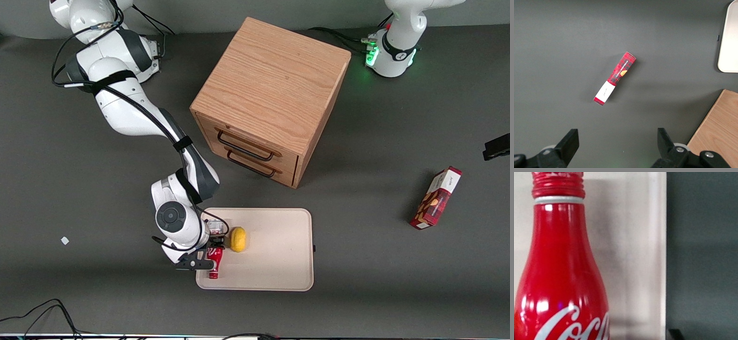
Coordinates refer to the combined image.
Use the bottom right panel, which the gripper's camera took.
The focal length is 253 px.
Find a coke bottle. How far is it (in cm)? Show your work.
Pixel: (561, 307)
Endpoints: (519, 282), (603, 282)
Apparent span = 603 - 519 = 84 px
Actual span: about 4.3 cm
Depth = focal length * actual span / apparent span = 253 * 4.3 / 84 = 13.0 cm
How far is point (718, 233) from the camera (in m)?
0.166
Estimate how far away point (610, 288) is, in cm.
16.9
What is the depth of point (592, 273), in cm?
13.1
